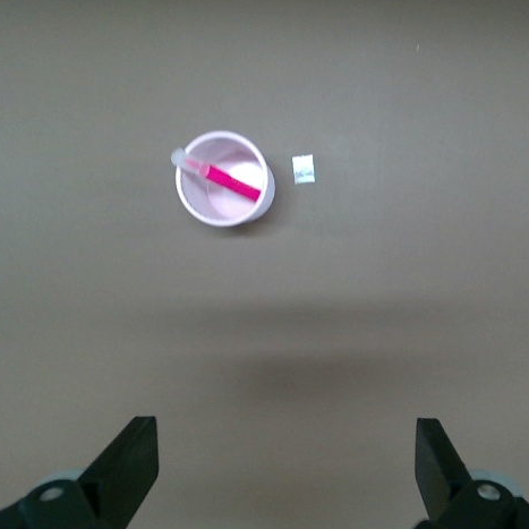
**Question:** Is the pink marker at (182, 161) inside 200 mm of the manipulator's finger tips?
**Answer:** no

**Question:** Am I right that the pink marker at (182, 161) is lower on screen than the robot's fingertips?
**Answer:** no

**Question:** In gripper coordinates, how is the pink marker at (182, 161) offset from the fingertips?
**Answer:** left: 117 mm, up: 136 mm, forward: 267 mm

